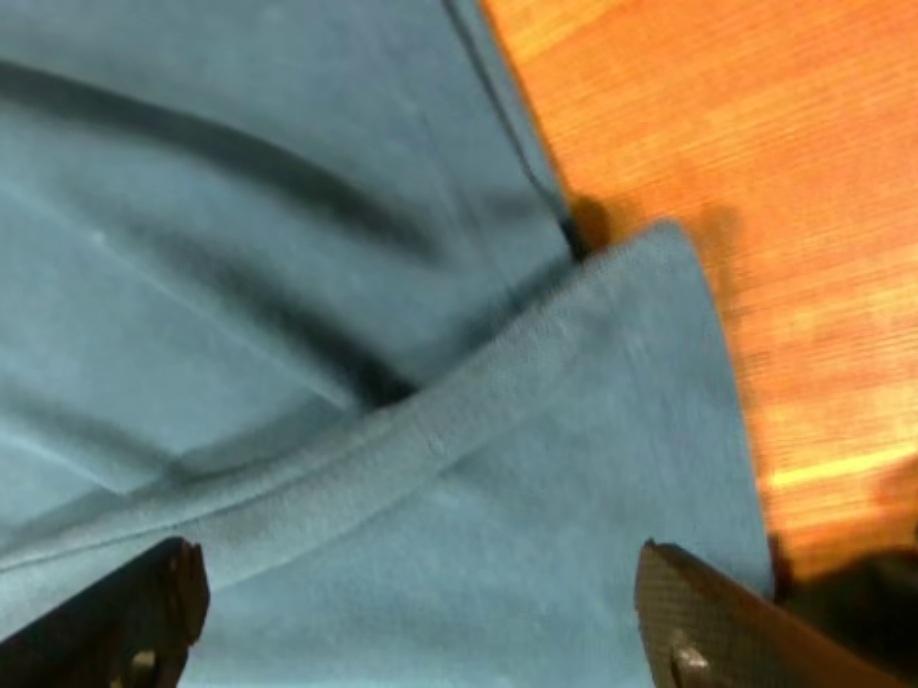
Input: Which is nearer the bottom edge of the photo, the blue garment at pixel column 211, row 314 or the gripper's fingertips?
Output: the gripper's fingertips
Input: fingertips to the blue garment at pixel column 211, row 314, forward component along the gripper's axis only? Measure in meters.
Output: 0.116
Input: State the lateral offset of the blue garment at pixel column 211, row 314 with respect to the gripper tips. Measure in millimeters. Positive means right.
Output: -69
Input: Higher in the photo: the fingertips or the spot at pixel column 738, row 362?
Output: the spot at pixel column 738, row 362
